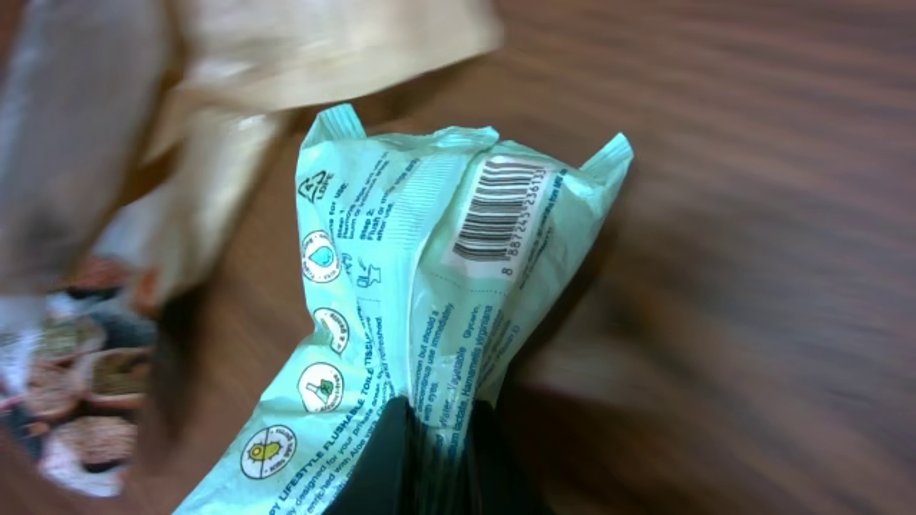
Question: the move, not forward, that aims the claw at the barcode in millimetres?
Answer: Jog 9mm to the right and 41mm up.

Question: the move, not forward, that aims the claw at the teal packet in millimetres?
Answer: Jog 1mm to the left and 40mm up.

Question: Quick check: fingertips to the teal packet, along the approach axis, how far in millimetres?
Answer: 14mm along the approach axis.

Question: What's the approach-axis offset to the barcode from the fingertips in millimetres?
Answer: Around 14mm to go.

